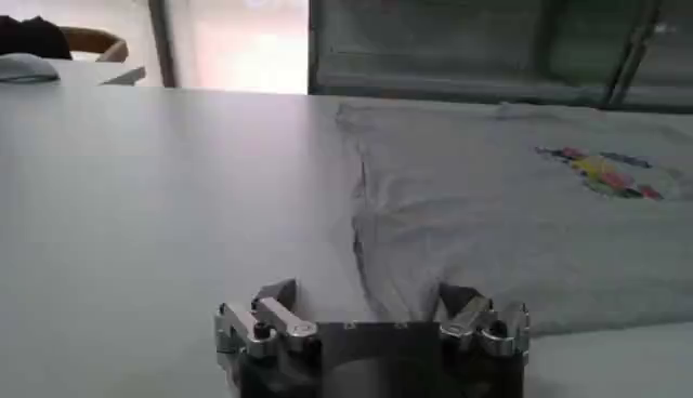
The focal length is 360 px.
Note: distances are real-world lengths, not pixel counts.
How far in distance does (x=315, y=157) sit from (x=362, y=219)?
132mm

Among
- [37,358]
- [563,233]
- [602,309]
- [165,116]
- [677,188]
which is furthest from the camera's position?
[165,116]

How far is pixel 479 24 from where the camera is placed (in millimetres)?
1246

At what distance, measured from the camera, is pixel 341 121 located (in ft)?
1.669

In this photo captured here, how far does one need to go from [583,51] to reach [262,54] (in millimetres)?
1278

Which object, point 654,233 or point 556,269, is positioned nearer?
point 556,269

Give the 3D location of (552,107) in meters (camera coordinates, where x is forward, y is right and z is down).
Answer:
(0.636, 0.367, -0.172)

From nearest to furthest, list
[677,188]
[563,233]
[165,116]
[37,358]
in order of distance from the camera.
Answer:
[37,358], [563,233], [677,188], [165,116]

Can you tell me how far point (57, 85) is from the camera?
59.3 cm

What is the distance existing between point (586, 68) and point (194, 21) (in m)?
1.570

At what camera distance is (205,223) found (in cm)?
28.5

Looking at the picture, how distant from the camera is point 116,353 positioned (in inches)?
7.22

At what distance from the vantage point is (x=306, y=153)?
412 mm

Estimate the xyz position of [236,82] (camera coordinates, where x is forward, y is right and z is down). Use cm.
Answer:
(169.0, -52.7, -57.4)

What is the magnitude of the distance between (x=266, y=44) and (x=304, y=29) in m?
0.188

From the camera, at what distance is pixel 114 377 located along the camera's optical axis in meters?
0.172

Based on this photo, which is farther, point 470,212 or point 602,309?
point 470,212

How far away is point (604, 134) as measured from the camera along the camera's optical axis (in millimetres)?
523

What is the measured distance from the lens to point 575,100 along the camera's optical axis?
1.258m

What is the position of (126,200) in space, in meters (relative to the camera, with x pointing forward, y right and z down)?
(0.307, -0.192, -0.003)

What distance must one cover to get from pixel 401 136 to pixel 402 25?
0.967 m

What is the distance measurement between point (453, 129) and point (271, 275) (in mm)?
368

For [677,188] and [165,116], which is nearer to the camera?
[677,188]
